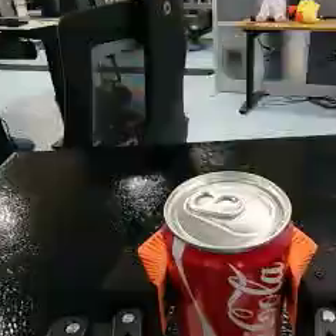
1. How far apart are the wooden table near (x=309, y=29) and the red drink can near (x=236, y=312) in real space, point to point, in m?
2.574 m
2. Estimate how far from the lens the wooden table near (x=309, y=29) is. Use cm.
229.0 cm
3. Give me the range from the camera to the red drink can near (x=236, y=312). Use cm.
13.9 cm
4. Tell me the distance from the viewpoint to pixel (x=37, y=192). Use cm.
42.1 cm
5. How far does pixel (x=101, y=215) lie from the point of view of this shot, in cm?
36.5 cm
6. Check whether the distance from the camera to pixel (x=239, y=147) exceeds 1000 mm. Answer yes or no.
no
